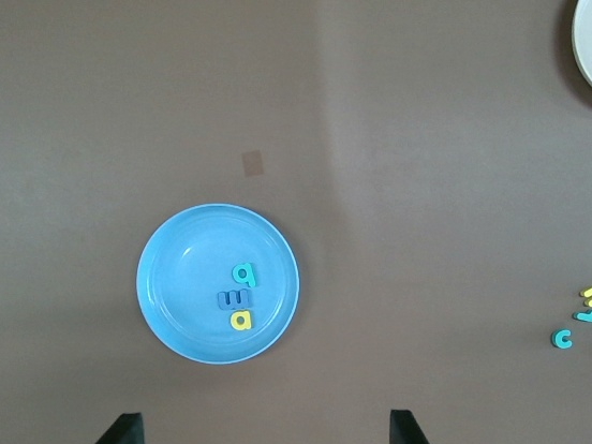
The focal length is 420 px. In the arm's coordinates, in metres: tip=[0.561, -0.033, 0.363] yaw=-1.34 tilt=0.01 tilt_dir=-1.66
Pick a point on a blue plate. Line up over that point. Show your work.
Blue plate: pixel (219, 272)
Spot straight below the gripper: (283, 285)
Offset right in the image ~ -0.081 m
Offset up in the image ~ 0.017 m
Image right, in the arm's axes = (cos(yaw), sin(yaw)) = (cos(-1.34), sin(-1.34)) = (0.229, -0.973)
Image up, in the arm's axes = (-sin(yaw), cos(yaw)) = (0.973, 0.229)
Move = offset right * image right + offset up * image up = -0.081 * (0.229, -0.973) + 0.017 * (0.973, 0.229) = (-0.002, 0.083) m
New position = tip + move = (0.561, -0.033) + (-0.002, 0.083) = (0.559, 0.050) m
Length of the move = sqrt((-0.002)**2 + 0.083**2) = 0.083 m
Lined up before moving (within 0.02 m)? 0.083 >= 0.02, so no
